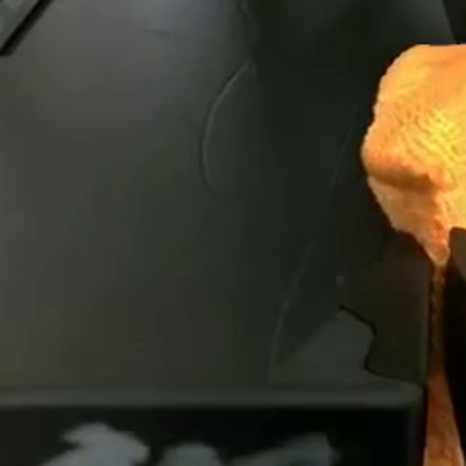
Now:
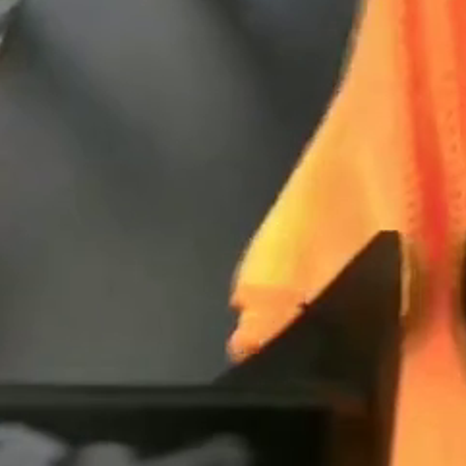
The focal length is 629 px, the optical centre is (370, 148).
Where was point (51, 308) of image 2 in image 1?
hidden
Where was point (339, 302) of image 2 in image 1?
on the gripper
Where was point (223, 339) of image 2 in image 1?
out of view
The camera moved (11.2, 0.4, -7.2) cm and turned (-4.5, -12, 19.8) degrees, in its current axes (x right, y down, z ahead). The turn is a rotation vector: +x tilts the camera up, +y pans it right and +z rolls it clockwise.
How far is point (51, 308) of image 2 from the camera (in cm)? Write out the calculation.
Match in image 1: hidden, so can't triangulate
Depth by eye ≈ 21.8 cm
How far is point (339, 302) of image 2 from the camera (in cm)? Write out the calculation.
Match in image 1: it moves with the camera, so can't triangulate
Depth by eye ≈ 7.6 cm
